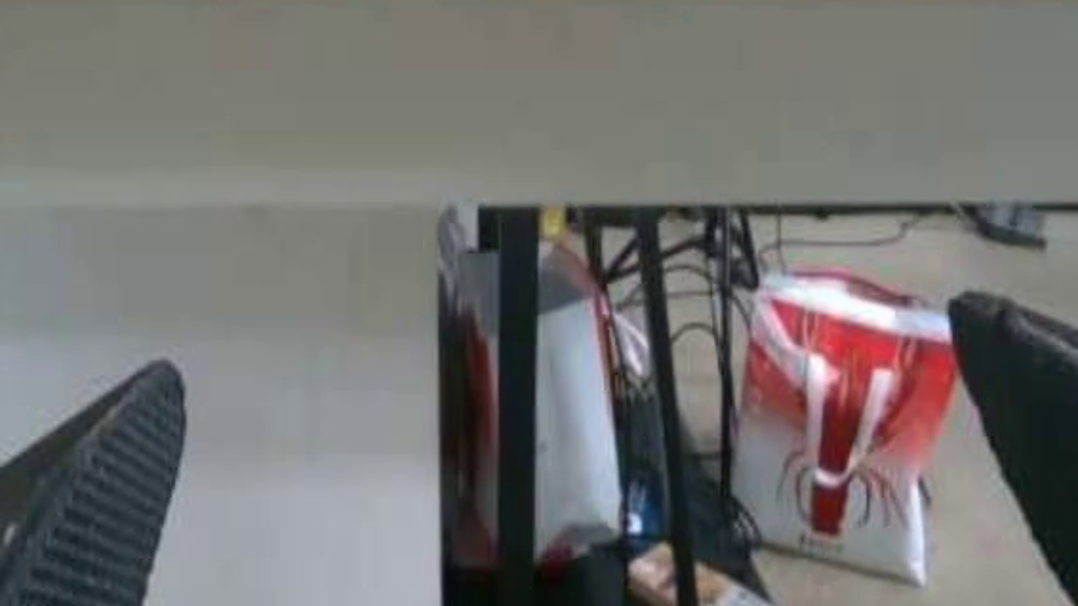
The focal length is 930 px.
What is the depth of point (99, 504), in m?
0.09
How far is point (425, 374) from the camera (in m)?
0.83
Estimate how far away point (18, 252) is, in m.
0.78
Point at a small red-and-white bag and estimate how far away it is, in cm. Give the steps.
Pixel: (837, 439)
Edge pixels: (737, 405), (938, 437)
Size in pixels = sqrt((938 - 737)^2 + (437 - 405)^2) = 204 px
True size ≈ 27.1 cm
Depth = focal length * true size / size in pixels = 930 * 27.1 / 204 = 123.5 cm
